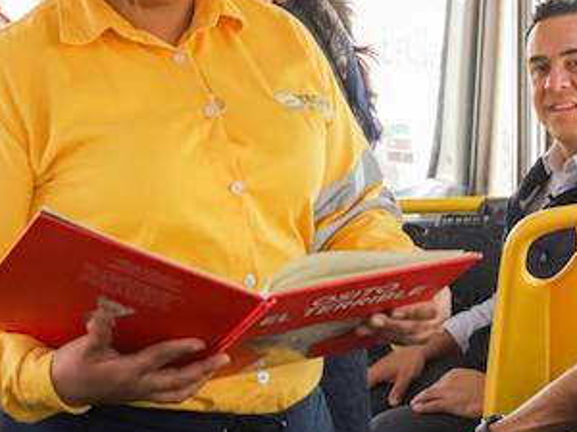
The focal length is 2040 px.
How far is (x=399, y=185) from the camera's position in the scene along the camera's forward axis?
7.37 m

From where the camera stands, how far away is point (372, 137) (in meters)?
4.46

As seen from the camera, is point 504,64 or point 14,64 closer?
point 14,64

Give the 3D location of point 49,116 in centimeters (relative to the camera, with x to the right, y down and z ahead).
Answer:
(-27, -11, 230)

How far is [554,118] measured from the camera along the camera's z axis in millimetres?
4317

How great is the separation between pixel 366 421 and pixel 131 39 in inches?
29.6

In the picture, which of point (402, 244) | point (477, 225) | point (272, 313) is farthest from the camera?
point (477, 225)

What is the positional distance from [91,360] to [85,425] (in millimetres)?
179

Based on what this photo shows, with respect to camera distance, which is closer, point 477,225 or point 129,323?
point 129,323

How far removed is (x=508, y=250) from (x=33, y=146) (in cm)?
154

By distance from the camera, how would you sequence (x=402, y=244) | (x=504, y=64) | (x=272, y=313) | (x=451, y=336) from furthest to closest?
(x=504, y=64) → (x=451, y=336) → (x=402, y=244) → (x=272, y=313)

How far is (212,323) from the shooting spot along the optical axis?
2104mm

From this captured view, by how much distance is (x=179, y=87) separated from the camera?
2358mm

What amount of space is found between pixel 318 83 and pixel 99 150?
0.32 meters

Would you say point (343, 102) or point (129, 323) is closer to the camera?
point (129, 323)

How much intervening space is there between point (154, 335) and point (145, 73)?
333mm

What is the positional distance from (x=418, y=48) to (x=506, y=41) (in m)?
0.65

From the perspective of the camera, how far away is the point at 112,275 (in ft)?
6.75

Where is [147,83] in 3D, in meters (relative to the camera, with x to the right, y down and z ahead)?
(-0.16, -0.15, 2.34)

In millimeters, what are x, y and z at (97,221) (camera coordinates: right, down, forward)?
(-211, 7, 2282)

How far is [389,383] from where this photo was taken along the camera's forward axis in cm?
469

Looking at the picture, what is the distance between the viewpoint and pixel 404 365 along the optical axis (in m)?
4.56

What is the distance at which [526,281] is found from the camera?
3.71m
